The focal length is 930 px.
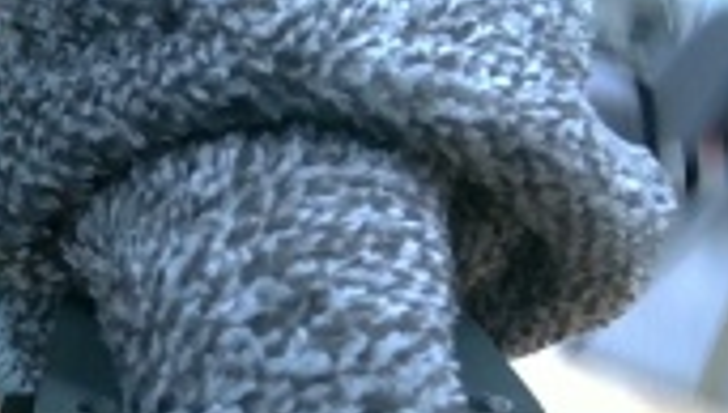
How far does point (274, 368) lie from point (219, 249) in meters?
0.01

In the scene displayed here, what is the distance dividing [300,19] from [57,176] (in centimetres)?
2.7

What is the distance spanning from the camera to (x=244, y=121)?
0.08 m

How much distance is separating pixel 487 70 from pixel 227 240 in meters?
0.03

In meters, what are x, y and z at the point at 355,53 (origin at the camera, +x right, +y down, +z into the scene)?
(-0.001, -0.013, 0.080)

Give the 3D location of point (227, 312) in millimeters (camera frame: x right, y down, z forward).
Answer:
(-11, 8, 73)

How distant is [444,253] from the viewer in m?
0.08

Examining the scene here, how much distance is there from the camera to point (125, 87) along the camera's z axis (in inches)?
3.21

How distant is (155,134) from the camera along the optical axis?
82mm

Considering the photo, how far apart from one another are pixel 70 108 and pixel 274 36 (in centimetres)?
2.0

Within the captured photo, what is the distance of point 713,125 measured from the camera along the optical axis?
11.502ft

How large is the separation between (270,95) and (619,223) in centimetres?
3.5

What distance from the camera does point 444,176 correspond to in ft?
0.28

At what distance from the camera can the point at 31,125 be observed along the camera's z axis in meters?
0.09

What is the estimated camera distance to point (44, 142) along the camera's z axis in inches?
3.32

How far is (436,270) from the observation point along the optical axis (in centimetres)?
8.1

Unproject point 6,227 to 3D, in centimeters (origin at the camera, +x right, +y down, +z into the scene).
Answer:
(-3.6, 0.2, 9.0)
